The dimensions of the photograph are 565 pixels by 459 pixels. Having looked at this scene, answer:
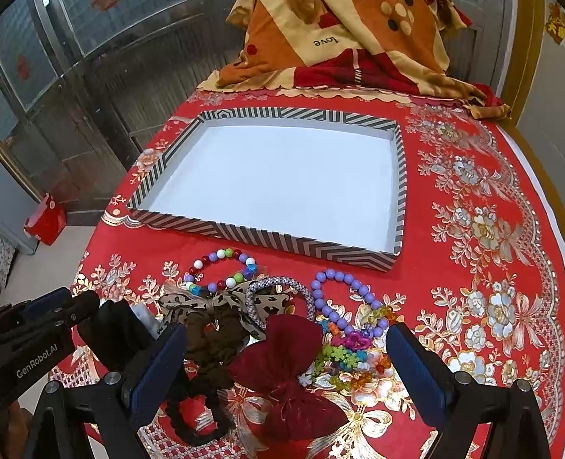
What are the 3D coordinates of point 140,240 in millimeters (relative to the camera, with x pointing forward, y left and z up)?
(293, 190, -11)

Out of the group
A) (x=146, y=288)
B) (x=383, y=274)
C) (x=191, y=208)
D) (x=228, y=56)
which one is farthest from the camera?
(x=228, y=56)

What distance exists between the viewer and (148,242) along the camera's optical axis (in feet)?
0.948

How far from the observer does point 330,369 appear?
18.0 cm

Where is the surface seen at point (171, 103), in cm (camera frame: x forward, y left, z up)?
(86.9, 45.8, 53.8)

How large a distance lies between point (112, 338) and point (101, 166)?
141.4cm

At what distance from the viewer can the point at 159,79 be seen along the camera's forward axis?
0.765 meters

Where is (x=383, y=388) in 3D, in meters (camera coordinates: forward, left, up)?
(0.165, -0.086, -0.132)

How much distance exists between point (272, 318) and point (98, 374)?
23.2 cm

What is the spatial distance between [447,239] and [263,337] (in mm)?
224

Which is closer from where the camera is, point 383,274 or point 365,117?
point 383,274

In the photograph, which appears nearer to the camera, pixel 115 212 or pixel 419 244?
pixel 419 244

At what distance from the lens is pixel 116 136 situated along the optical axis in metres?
1.003

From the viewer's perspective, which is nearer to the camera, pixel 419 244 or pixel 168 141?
pixel 419 244

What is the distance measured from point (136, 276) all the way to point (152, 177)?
0.145m

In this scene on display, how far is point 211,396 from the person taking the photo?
0.172m

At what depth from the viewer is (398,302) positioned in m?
0.207

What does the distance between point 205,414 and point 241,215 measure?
0.710 ft

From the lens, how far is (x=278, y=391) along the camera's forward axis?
0.161 meters

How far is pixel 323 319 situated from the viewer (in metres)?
0.208

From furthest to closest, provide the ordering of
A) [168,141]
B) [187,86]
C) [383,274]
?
[187,86] > [168,141] > [383,274]

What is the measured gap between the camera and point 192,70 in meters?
0.735

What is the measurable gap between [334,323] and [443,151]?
1.057 ft
